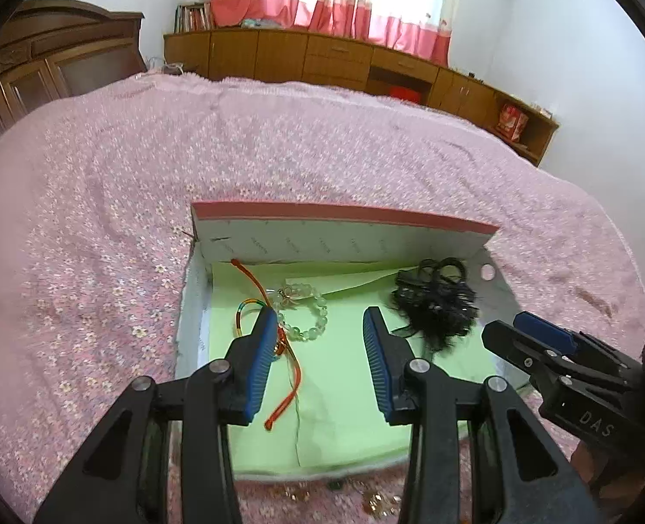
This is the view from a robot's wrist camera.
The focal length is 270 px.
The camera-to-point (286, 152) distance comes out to 38.1 centimetres.
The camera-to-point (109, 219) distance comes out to 24.1 centimetres.
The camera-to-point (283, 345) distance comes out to 19.2 centimetres.
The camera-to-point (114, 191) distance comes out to 27.1 centimetres.
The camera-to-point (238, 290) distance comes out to 21.8 centimetres.
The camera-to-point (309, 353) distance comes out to 19.7 centimetres.
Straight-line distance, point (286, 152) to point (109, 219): 27.2 centimetres.
